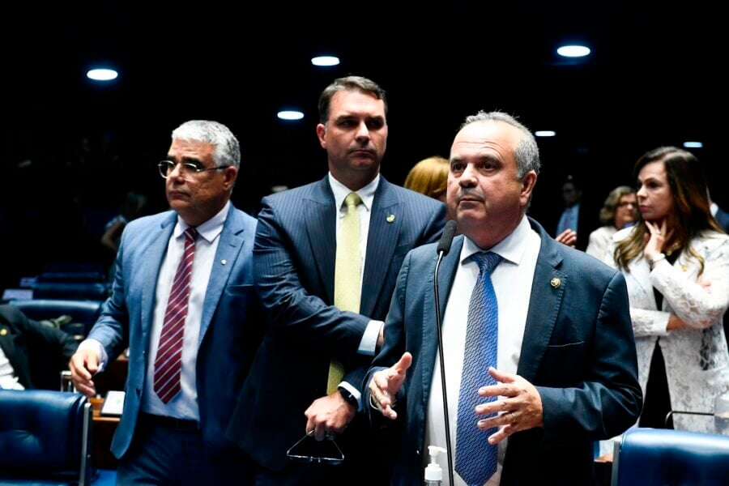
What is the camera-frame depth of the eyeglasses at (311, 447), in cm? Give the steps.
Edge pixels: (286, 452), (344, 458)
Real span across the line of sight ~ 15.3 cm
Apparent span = sqrt((344 - 286)**2 + (458 - 452)**2) = 58 px
Focal length ~ 880 px
Distance from the camera = focal length * real span / apparent span = 880 * 15.3 / 58 = 232.1 cm
